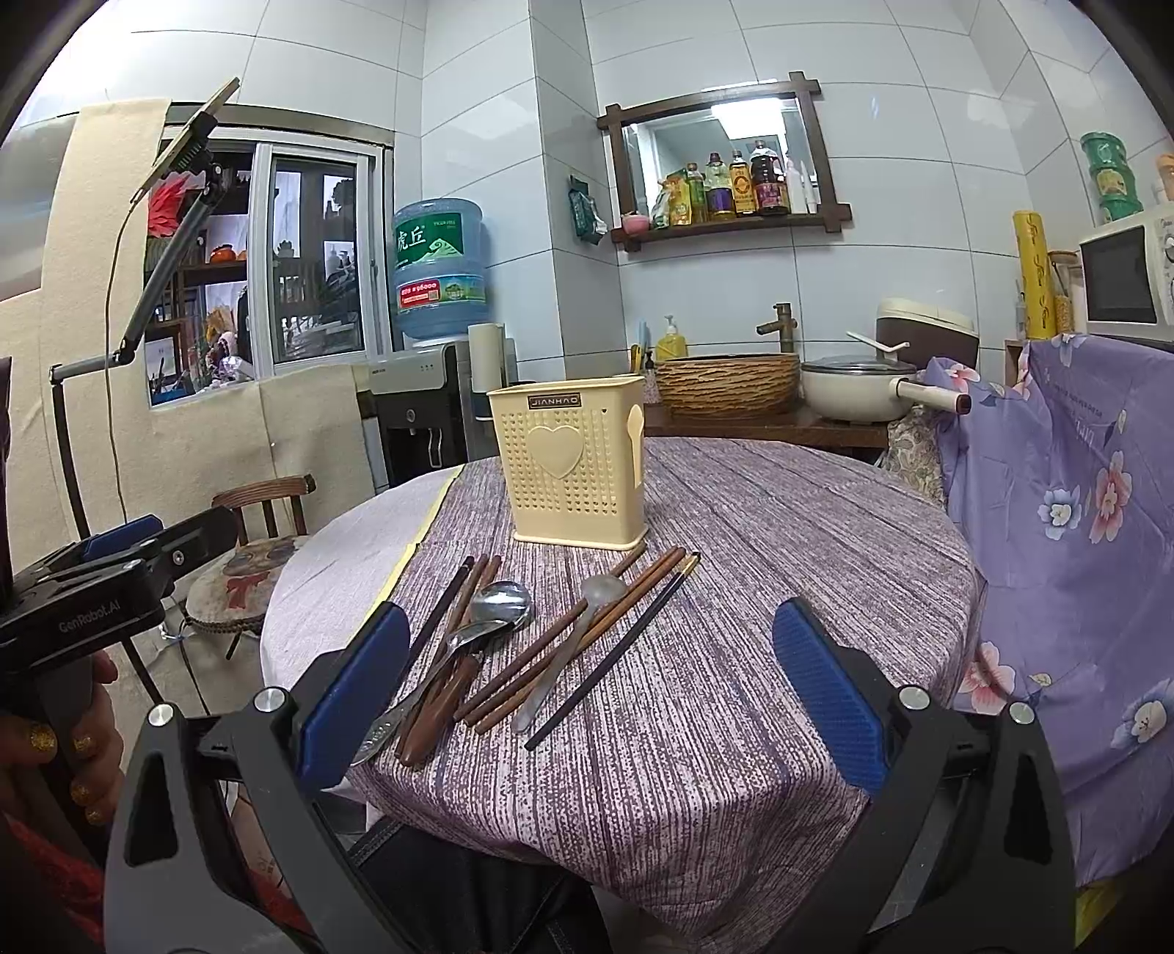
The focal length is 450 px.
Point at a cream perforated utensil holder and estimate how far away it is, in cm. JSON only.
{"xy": [569, 439], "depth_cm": 40.2}
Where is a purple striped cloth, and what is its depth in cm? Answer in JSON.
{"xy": [690, 789], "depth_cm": 15.9}
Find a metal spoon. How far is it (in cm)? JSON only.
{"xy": [601, 591], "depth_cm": 32.6}
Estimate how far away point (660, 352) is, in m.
1.354
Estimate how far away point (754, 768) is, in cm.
16.4
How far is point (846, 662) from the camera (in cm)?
7.8
